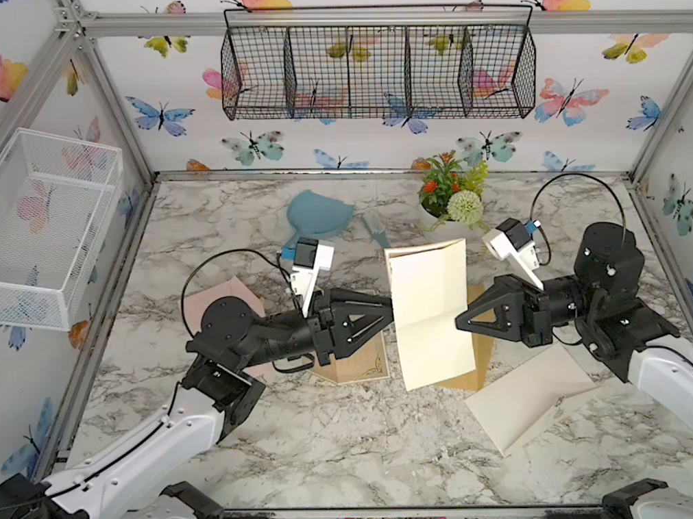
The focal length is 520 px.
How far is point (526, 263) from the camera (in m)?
0.62
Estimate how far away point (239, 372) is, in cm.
59.1
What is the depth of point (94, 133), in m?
1.07
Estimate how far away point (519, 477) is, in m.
0.82
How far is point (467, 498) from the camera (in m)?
0.80
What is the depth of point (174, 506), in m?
0.64
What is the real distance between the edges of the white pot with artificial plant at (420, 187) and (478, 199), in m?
0.12
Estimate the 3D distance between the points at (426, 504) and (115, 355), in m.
0.61
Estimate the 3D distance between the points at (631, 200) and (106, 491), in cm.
115.8
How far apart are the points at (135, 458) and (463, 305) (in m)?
0.39
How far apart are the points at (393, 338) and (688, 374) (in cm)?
31.1
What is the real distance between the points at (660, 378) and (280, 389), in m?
0.60
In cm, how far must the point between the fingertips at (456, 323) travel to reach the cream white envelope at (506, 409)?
33.3
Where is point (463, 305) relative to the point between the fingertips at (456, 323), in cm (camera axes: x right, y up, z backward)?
0.8, 2.4, 1.0
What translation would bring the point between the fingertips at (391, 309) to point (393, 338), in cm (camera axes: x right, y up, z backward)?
0.0, -3.1, 2.7
